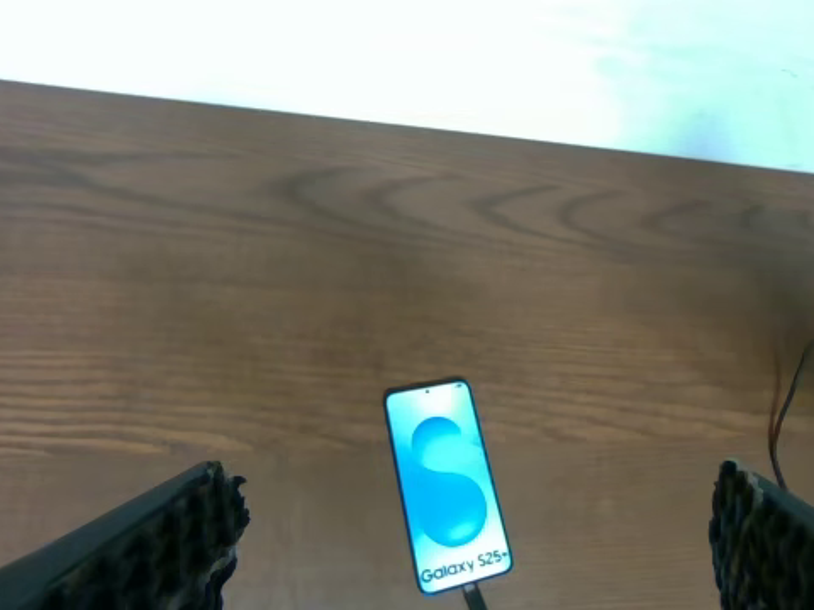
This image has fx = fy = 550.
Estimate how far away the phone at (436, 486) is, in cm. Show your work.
Physical size ≈ 7.2 cm
Edge pixels: (401, 493), (490, 476)
Size in pixels = √((490 - 401)² + (493 - 476)²) = 91 px
Depth = focal length · physical size / size in pixels = 550 · 7.2 / 91 = 43.5 cm
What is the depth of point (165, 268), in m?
0.472
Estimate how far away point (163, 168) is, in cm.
51.5
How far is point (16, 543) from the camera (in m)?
0.365
